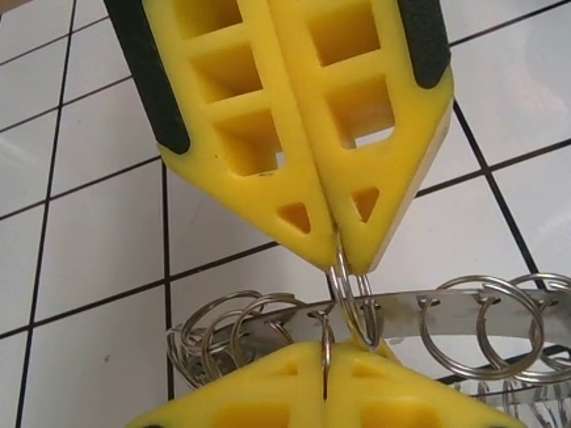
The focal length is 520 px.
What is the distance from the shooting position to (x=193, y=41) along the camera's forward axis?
3.25 inches

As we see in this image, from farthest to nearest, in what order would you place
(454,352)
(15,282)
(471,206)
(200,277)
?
1. (15,282)
2. (200,277)
3. (471,206)
4. (454,352)

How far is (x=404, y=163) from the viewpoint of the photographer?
0.08m

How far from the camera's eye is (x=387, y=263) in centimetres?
27.7

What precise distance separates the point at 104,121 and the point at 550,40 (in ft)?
1.09

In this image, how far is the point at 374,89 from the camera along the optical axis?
84 mm

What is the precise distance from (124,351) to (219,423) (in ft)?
0.86

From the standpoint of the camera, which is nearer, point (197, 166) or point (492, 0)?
point (197, 166)

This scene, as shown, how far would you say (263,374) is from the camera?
81 millimetres

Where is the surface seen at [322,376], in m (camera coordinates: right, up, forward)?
(0.006, -0.024, 0.079)

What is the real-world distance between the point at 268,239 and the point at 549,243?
154 millimetres

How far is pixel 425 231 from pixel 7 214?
1.049 feet

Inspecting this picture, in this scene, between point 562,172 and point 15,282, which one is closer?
point 562,172

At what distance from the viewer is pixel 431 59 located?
0.08 meters

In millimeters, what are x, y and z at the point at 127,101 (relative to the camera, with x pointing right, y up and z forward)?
(-127, 92, 425)

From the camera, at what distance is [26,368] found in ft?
1.10

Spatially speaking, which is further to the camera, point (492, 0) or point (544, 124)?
point (492, 0)

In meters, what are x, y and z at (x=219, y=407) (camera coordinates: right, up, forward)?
(-0.009, -0.026, 0.072)

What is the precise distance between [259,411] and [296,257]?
0.744 feet

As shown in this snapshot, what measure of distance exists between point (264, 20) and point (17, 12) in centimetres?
60.3

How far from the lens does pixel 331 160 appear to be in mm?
85

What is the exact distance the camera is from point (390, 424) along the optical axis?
2.88 inches

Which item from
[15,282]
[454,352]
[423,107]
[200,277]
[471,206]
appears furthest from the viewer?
[15,282]
